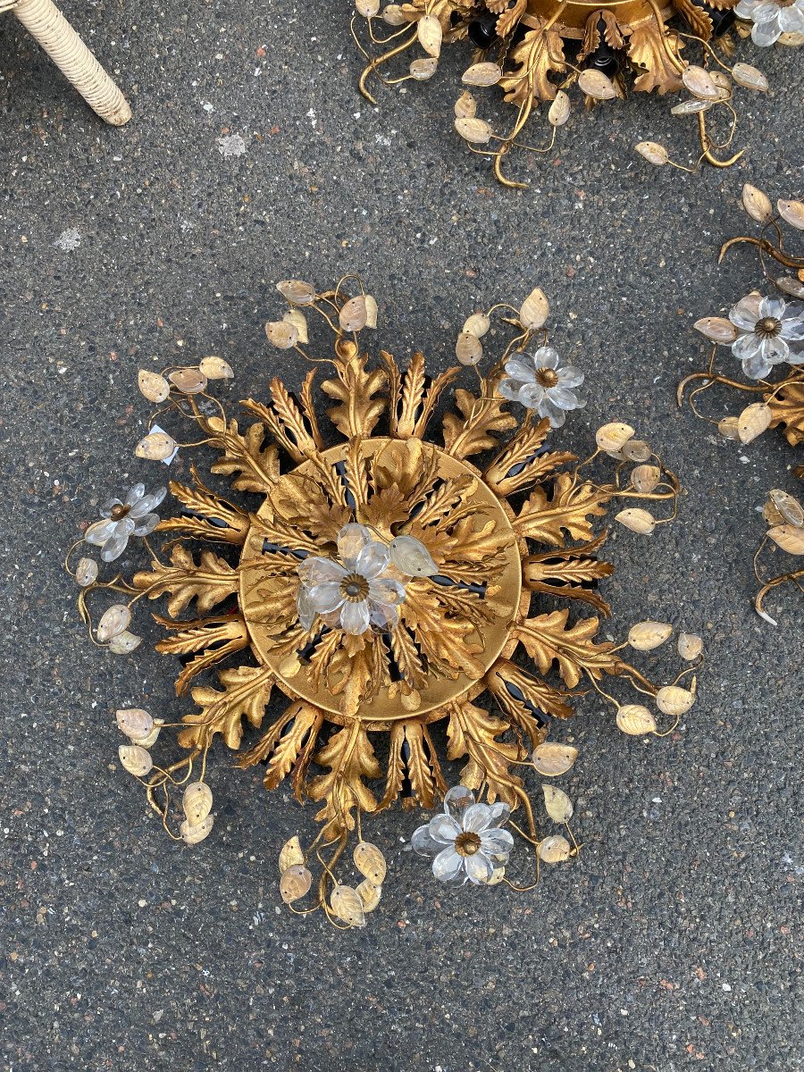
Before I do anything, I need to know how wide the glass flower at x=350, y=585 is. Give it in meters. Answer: 0.087 m
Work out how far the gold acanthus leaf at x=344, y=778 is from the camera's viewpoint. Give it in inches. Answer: 58.0 in
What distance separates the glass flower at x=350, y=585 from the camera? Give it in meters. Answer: 1.202 m
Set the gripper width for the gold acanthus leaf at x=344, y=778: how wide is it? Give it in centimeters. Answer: 6.9 cm
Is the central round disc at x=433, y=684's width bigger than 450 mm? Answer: nope
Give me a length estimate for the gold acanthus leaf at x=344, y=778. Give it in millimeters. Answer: 121 mm
